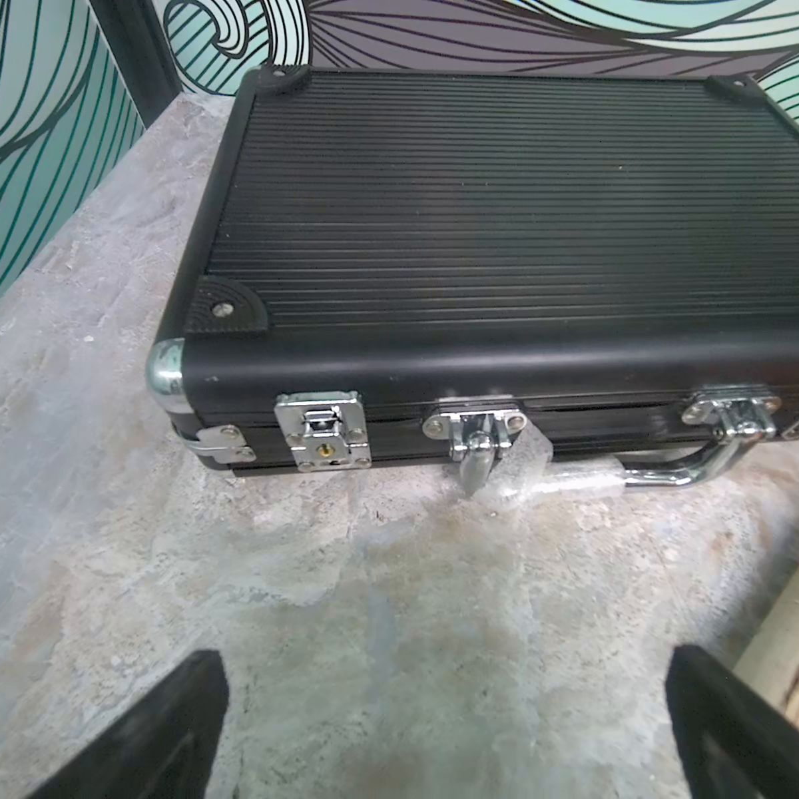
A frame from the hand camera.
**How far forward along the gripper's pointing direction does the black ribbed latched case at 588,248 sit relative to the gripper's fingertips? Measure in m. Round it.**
0.12 m

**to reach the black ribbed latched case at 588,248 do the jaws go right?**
Yes

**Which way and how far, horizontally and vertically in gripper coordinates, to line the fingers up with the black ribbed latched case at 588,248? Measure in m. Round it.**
Right 0.06 m, up 0.06 m

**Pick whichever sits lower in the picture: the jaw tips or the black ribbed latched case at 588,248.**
The jaw tips

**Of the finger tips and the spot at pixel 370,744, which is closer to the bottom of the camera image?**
The spot at pixel 370,744

